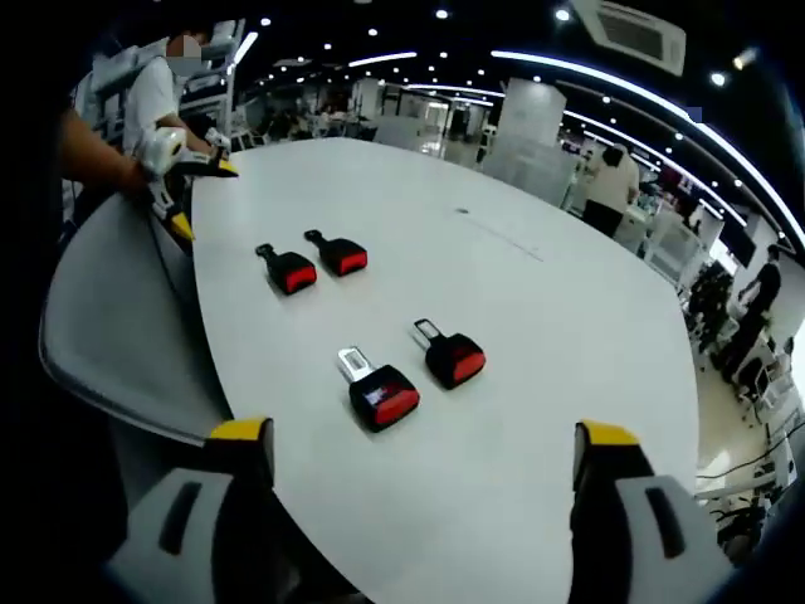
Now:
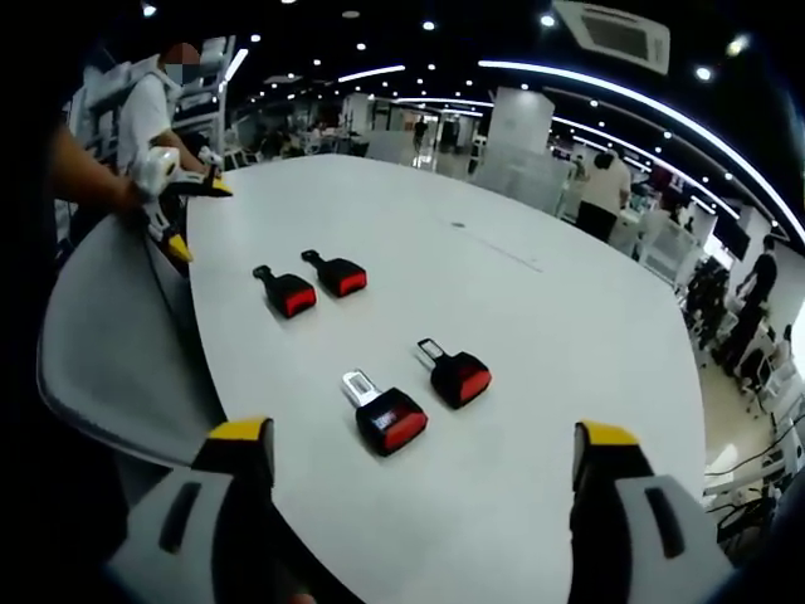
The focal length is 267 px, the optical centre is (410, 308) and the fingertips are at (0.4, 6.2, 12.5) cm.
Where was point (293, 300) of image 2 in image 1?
[294, 277]
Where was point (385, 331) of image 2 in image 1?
[383, 310]
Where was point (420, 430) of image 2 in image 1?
[412, 408]
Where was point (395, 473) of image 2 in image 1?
[387, 451]
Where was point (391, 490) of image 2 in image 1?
[385, 470]
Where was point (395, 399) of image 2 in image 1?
[388, 376]
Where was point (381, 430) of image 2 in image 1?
[373, 406]
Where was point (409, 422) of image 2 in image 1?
[401, 398]
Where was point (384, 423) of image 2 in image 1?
[376, 398]
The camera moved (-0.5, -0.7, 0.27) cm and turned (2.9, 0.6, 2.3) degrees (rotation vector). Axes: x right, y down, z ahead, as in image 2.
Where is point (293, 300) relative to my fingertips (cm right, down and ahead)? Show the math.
In image 1: (294, 277)
Lens distortion: small
With the camera's turn undone = (294, 277) rotated by (-2.9, -0.6, -2.3) degrees = (290, 295)
Disparity in y = 295 - 300 = -5 px, too small to triangulate
Depth by eye ≈ 30.8 cm
Right of the camera ≈ -14.5 cm
Down from the camera ≈ -1.1 cm
Offset = (right, down, depth) - fingertips = (-14.5, -1.1, 30.8) - (0.4, 6.2, 12.5) = (-14.9, -7.3, 18.3) cm
Between the fingers? no
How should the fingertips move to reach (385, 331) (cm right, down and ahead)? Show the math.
In image 1: (383, 310)
Lens distortion: small
With the camera's turn undone = (383, 310) rotated by (-2.9, -0.6, -2.3) degrees = (380, 325)
Disparity in y = 325 - 331 = -6 px, too small to triangulate
Depth by eye ≈ 32.0 cm
Right of the camera = (x - centre x) · depth / focal length = (385 - 410) · 32.0 / 267 = -3.0 cm
Down from the camera = (y - centre y) · depth / focal length = (331 - 308) · 32.0 / 267 = 2.8 cm
Offset = (right, down, depth) - fingertips = (-3.0, 2.8, 32.0) - (0.4, 6.2, 12.5) = (-3.4, -3.4, 19.5) cm
Between the fingers? no
